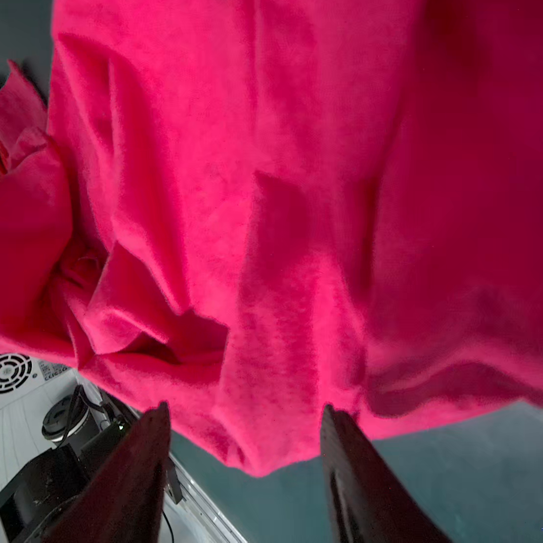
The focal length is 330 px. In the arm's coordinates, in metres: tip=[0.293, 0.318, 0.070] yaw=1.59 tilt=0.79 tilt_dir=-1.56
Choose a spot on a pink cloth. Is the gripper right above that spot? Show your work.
Pink cloth: at (356, 189)
Spot straight below the gripper: (293, 375)
Offset right in the image ≈ 0.009 m
Offset up in the image ≈ 0.063 m
Image right, in the arm's axes = (cos(yaw), sin(yaw)) = (cos(1.59), sin(1.59)) = (-0.019, 1.000)
Image up, in the arm's axes = (-sin(yaw), cos(yaw)) = (-1.000, -0.019)
Move = offset right × image right + offset up × image up = 0.009 × (-0.019, 1.000) + 0.063 × (-1.000, -0.019) = (-0.063, 0.008) m
Target = tip + move = (0.293, 0.318) + (-0.063, 0.008) = (0.230, 0.326) m
Distance to move = √((-0.063)² + 0.008²) = 0.064 m
Lined up (within 0.02 m)? 0.064 ≥ 0.02, so no
